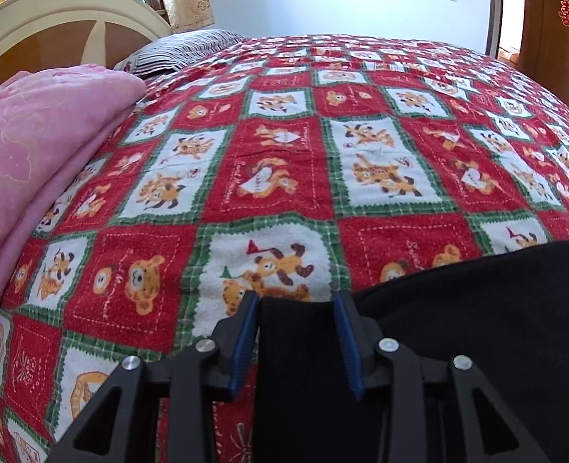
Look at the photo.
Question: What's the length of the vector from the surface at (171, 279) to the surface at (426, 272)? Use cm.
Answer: 14.5

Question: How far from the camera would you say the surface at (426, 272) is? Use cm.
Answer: 11.8

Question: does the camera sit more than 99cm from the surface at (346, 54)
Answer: no

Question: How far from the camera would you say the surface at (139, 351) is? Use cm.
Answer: 11.3

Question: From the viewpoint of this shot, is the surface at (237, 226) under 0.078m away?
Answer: no

